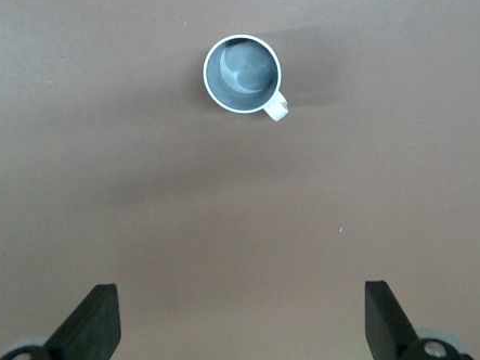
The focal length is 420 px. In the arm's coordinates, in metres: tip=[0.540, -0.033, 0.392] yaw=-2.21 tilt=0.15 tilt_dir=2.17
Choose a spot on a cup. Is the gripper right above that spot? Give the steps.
Cup: pixel (241, 66)
Going straight down, the gripper lands at: (272, 115)
Gap right in the image ≈ -0.042 m
Gap up in the image ≈ 0.050 m
Image right, in the arm's axes = (cos(yaw), sin(yaw)) = (cos(-2.21), sin(-2.21)) = (-0.597, -0.803)
Image up, in the arm's axes = (-sin(yaw), cos(yaw)) = (0.803, -0.597)
Move = gap right × image right + gap up × image up = -0.042 × (-0.597, -0.803) + 0.050 × (0.803, -0.597) = (0.065, 0.004) m
Target = tip + move = (0.540, -0.033) + (0.065, 0.004) = (0.605, -0.029) m
Distance to move = √(0.065² + 0.004²) = 0.065 m
Lined up (within 0.02 m)? 0.065 ≥ 0.02, so no
